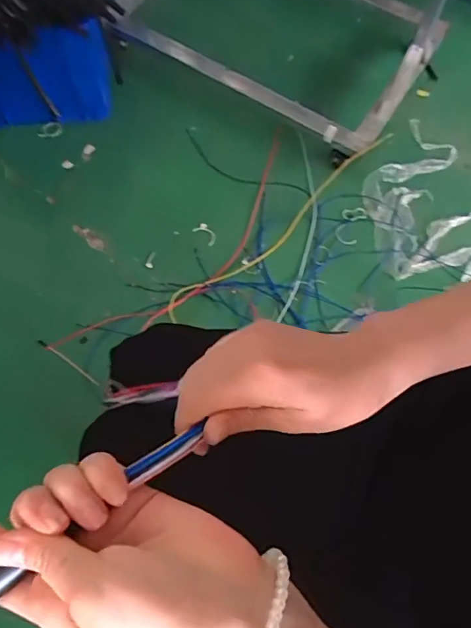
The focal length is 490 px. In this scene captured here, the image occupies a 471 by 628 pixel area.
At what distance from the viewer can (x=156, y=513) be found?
0.23 m

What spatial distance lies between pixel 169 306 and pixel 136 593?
0.97m

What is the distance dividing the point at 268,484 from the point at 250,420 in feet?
0.38

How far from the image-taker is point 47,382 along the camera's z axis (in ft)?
3.59

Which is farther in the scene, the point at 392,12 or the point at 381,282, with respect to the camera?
the point at 392,12

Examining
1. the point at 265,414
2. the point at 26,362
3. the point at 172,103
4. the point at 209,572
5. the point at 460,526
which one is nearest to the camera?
the point at 209,572

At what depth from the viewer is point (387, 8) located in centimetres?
146.8

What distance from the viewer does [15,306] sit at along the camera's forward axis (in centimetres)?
110.7

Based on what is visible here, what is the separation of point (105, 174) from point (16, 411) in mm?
641

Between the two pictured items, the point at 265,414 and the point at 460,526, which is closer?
the point at 265,414

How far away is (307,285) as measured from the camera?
1172 mm

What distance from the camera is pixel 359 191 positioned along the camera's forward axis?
1285mm

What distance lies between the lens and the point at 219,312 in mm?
1140

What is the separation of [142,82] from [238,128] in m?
0.31

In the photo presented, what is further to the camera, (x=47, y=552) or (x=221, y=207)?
(x=221, y=207)

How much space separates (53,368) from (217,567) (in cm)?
97.3

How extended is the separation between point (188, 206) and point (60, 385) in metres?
0.54

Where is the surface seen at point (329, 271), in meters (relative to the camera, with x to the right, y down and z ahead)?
(0.223, -0.093, 1.186)

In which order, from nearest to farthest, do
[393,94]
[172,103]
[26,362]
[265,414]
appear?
[265,414] < [26,362] < [393,94] < [172,103]

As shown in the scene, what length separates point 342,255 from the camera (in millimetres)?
1210

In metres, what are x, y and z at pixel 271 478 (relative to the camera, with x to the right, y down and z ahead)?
(0.026, 0.126, 0.363)

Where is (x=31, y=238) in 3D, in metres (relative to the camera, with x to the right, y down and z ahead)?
(-0.482, -0.171, 1.171)

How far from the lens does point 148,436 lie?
1.940 ft
